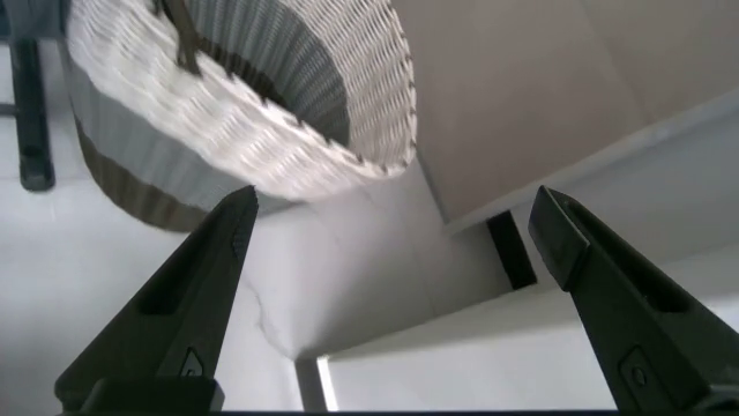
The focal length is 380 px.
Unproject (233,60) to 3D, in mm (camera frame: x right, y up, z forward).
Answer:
(-245, 267, 676)

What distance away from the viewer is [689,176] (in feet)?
2.48

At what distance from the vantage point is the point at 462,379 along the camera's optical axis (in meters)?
0.41

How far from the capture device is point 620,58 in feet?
2.56

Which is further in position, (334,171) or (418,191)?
(418,191)

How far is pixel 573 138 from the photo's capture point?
842 millimetres

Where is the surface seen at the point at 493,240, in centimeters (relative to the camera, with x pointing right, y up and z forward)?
(38.4, -10.2, 115.6)

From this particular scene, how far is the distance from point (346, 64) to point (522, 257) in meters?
0.78

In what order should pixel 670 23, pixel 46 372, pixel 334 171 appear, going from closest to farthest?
pixel 334 171, pixel 46 372, pixel 670 23

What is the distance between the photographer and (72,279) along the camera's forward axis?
555 millimetres

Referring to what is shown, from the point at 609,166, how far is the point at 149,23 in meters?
0.90

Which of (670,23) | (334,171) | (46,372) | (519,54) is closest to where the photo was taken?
(334,171)

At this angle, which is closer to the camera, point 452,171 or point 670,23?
point 670,23

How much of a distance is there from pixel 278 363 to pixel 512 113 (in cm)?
78.1

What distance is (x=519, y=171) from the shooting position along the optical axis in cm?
93.1

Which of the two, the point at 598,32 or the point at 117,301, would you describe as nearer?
the point at 117,301

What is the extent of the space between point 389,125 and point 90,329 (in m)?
0.53

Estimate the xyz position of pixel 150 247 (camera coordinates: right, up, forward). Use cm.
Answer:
(-36.8, -6.8, 62.7)

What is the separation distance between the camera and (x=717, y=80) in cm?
68.1

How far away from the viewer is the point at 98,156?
505 millimetres

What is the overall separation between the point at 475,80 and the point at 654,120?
42.2 cm

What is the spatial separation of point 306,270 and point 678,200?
30.96 inches

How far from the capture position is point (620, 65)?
0.78 meters
